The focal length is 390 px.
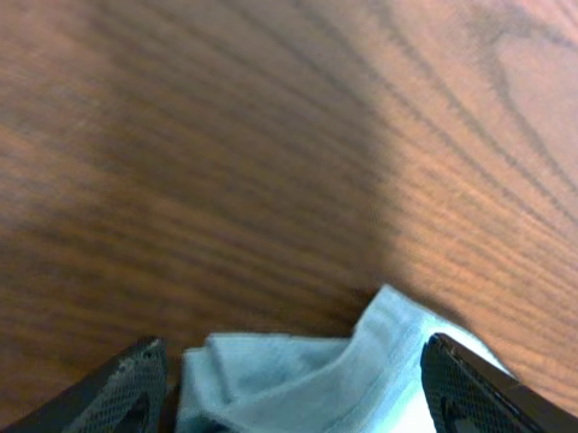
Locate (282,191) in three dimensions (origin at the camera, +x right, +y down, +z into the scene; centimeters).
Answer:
(-0.2, -0.7, 11.7)

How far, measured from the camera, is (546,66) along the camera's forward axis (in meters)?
0.178

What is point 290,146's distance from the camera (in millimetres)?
119

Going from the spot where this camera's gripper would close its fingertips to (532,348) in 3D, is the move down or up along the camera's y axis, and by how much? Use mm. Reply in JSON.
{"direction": "down", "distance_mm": 24}

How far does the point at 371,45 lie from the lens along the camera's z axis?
0.436 ft

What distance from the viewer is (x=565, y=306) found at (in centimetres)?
17.9

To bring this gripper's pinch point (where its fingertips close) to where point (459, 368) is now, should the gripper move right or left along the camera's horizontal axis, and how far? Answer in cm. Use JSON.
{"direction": "right", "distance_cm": 3.3}

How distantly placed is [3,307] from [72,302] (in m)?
0.014

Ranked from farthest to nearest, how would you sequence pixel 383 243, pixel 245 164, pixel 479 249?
1. pixel 479 249
2. pixel 383 243
3. pixel 245 164

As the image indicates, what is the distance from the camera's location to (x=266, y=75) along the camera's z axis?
11.6 centimetres

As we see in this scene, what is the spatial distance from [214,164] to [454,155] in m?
0.094

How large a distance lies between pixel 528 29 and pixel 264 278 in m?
0.164

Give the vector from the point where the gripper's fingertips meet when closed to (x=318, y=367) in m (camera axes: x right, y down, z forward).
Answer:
(0.008, 0.011, 0.022)

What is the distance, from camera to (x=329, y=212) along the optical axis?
0.124 metres

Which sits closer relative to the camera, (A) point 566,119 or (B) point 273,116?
(B) point 273,116

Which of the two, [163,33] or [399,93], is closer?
[163,33]

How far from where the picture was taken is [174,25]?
10.4cm

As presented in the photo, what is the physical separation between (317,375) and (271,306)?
25 millimetres

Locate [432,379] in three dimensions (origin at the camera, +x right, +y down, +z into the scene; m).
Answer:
(0.033, 0.038, 0.089)

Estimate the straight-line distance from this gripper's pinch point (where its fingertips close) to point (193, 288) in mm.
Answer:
31

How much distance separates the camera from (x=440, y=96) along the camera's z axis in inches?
5.78

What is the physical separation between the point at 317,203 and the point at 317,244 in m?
0.013

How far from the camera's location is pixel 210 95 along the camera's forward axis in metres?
0.108

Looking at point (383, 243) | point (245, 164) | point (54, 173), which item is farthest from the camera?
point (383, 243)

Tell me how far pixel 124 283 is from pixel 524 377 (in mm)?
166

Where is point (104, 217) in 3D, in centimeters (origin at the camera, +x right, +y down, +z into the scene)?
(-4.5, 0.0, 9.5)

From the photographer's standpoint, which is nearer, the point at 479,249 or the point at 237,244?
the point at 237,244
